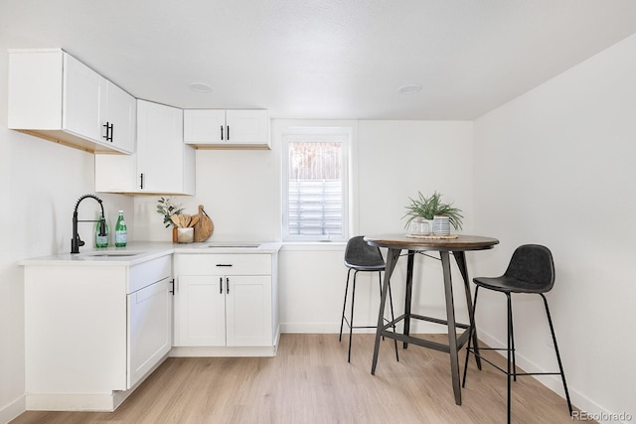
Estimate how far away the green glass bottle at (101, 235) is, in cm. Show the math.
Opposite edges: (100, 213), (100, 248)
Actual size: about 28.5 cm
Apparent size = 248 - 213 = 35 px
Focal length: about 310 px
Depth = focal length * actual size / apparent size = 310 * 28.5 / 35 = 252.4 cm
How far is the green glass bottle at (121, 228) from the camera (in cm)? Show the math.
Opposite edges: (121, 210), (120, 247)
Actual size: about 32.2 cm
Apparent size = sqrt((121 - 120)^2 + (247 - 210)^2) = 37 px
Depth = focal length * actual size / apparent size = 310 * 32.2 / 37 = 269.8 cm
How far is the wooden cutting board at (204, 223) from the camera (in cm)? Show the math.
Opposite edges: (202, 204), (202, 242)
Actual size: about 38.7 cm
Apparent size = 242 - 204 = 38 px
Depth = focal length * actual size / apparent size = 310 * 38.7 / 38 = 315.7 cm
